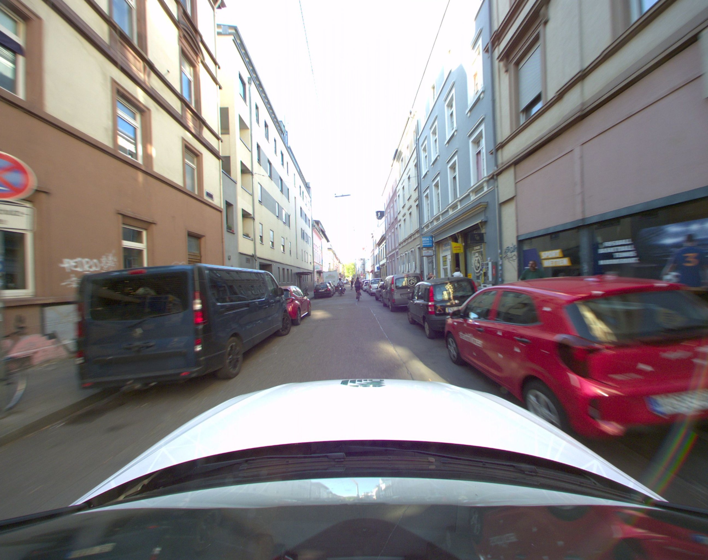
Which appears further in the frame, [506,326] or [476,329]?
[476,329]

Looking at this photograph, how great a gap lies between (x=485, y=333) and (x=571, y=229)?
5.05m

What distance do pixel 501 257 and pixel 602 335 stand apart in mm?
7982

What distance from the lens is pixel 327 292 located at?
2554 centimetres

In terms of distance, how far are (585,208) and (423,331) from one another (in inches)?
190

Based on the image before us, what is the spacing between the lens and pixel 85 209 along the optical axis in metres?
6.30

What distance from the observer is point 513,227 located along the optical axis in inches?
348

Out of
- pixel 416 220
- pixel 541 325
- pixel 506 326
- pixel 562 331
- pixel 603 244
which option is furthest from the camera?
pixel 416 220

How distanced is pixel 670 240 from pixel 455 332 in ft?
13.1

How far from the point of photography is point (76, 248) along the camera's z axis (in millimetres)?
6068

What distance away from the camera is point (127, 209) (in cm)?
754

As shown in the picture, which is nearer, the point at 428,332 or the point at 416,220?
the point at 428,332

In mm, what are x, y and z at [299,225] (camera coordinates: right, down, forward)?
(-7523, -6624, 33371)

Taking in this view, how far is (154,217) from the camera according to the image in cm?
852

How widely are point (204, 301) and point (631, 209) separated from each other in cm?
775

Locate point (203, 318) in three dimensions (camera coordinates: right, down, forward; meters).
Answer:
(-2.30, 0.59, 3.91)

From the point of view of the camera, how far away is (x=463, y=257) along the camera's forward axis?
1308 cm

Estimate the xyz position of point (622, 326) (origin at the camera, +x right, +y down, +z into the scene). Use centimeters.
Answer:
(222, 40, 224)

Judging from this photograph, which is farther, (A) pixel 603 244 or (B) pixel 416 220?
(B) pixel 416 220

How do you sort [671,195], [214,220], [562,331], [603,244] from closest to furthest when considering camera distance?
1. [562,331]
2. [671,195]
3. [603,244]
4. [214,220]

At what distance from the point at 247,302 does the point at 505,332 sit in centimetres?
457

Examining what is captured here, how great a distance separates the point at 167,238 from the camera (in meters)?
9.09

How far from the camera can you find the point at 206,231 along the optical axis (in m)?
11.7
